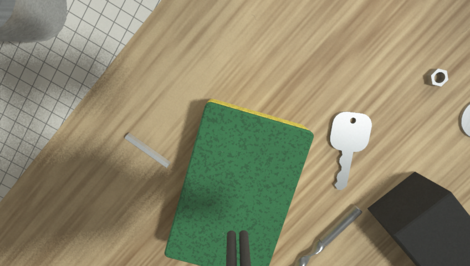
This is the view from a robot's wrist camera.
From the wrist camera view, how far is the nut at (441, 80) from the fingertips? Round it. 17 cm, roughly.
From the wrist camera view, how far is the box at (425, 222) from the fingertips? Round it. 12 cm, roughly.
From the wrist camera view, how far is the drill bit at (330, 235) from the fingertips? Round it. 11 cm, roughly.
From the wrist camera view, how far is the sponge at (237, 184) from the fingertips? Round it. 7 cm, roughly.
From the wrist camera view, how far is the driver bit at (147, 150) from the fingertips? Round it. 10 cm, roughly.
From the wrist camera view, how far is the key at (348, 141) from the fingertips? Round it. 12 cm, roughly.
